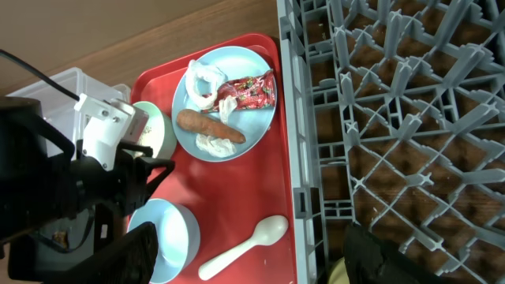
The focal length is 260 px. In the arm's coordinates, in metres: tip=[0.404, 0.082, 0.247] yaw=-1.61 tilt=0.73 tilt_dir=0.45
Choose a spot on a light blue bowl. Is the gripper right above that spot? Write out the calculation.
Light blue bowl: at (174, 220)
Spot straight below the gripper: (327, 207)
Error right in the image: about -0.229 m
Error up in the image: about -0.027 m
Image right, in the arm's axes = (cos(yaw), sin(yaw)) = (cos(-1.61), sin(-1.61)) = (-0.039, -0.999)
Image up, in the arm's axes = (-sin(yaw), cos(yaw)) = (0.999, -0.039)
Move = error right * image right + error up * image up = -0.229 * (-0.039, -0.999) + (-0.027) * (0.999, -0.039) = (-0.018, 0.230) m
Target = tip + move = (0.404, 0.082) + (-0.018, 0.230) = (0.386, 0.312) m
Length of the move = sqrt((-0.018)^2 + 0.230^2) = 0.231 m
Lined up (within 0.02 m)? 0.231 >= 0.02, so no
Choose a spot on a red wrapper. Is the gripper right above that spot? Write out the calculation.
Red wrapper: at (253, 89)
Spot straight below the gripper: (327, 207)
Error right in the image: about -0.091 m
Error up in the image: about 0.161 m
Image right, in the arm's axes = (cos(yaw), sin(yaw)) = (cos(-1.61), sin(-1.61)) = (-0.039, -0.999)
Image up, in the arm's axes = (-sin(yaw), cos(yaw)) = (0.999, -0.039)
Move = error right * image right + error up * image up = -0.091 * (-0.039, -0.999) + 0.161 * (0.999, -0.039) = (0.164, 0.085) m
Target = tip + move = (0.404, 0.082) + (0.164, 0.085) = (0.568, 0.167) m
Length of the move = sqrt(0.164^2 + 0.085^2) = 0.185 m
Lined up (within 0.02 m)? 0.185 >= 0.02, so no
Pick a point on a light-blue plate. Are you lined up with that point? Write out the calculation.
Light-blue plate: at (239, 62)
Spot straight below the gripper: (327, 207)
Error right in the image: about -0.123 m
Error up in the image: about 0.217 m
Image right, in the arm's axes = (cos(yaw), sin(yaw)) = (cos(-1.61), sin(-1.61)) = (-0.039, -0.999)
Image up, in the arm's axes = (-sin(yaw), cos(yaw)) = (0.999, -0.039)
Move = error right * image right + error up * image up = -0.123 * (-0.039, -0.999) + 0.217 * (0.999, -0.039) = (0.222, 0.114) m
Target = tip + move = (0.404, 0.082) + (0.222, 0.114) = (0.626, 0.196) m
Length of the move = sqrt(0.222^2 + 0.114^2) = 0.250 m
Lined up (within 0.02 m)? 0.250 >= 0.02, so no
